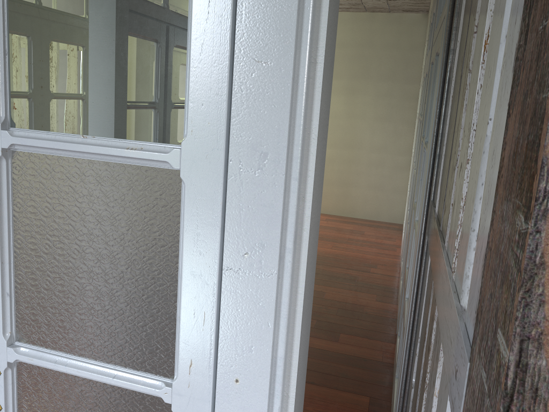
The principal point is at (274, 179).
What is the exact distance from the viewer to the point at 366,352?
3.32 metres

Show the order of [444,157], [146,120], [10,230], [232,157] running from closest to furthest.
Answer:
[232,157] → [146,120] → [10,230] → [444,157]

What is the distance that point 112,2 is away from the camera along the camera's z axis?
31.2 inches

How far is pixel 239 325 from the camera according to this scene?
786 mm

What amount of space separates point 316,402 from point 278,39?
8.30ft

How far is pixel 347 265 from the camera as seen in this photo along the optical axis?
5057 mm

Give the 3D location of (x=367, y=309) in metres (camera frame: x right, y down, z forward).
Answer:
(0.79, 1.10, 4.01)

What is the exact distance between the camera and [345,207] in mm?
7217

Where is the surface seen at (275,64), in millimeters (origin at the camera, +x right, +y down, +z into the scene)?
(2, -171, 705)

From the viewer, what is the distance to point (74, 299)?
90cm

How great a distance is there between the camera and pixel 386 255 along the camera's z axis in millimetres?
5492

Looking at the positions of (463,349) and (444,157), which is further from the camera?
(444,157)

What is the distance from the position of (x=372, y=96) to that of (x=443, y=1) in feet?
14.9

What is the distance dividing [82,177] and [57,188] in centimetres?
6

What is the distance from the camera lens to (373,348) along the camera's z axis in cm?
338

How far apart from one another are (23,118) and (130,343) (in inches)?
18.0

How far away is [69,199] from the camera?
87 cm

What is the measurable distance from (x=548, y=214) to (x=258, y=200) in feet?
1.42

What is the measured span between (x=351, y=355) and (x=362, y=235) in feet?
10.1

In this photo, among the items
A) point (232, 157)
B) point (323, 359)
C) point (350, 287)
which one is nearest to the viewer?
point (232, 157)

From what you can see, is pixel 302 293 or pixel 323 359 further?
pixel 323 359

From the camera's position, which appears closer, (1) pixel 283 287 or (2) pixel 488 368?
(2) pixel 488 368

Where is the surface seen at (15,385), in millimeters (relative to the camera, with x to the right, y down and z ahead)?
(-532, 423, 976)
